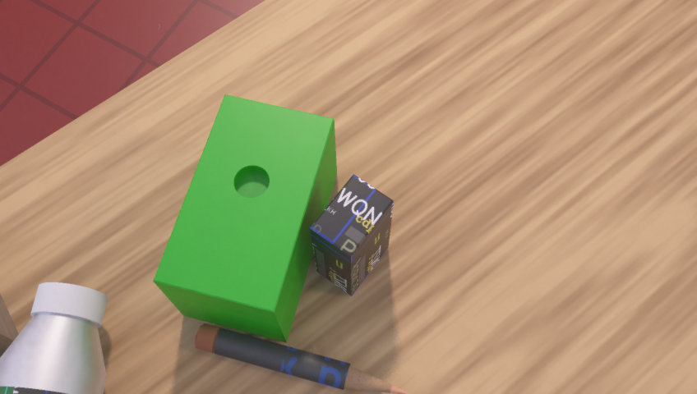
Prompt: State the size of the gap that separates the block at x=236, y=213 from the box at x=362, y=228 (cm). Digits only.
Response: 0.4

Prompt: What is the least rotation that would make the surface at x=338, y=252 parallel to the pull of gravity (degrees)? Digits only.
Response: 1

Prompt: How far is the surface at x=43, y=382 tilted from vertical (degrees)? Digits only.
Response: 74

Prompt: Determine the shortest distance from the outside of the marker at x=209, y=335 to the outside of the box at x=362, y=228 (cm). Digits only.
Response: 3.2

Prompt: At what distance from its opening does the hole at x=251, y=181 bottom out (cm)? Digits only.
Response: 0.6

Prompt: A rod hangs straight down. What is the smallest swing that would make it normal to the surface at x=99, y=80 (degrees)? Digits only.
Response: 0

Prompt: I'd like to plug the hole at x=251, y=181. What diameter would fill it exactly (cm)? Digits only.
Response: 1.5

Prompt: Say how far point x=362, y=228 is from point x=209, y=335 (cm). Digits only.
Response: 9.1

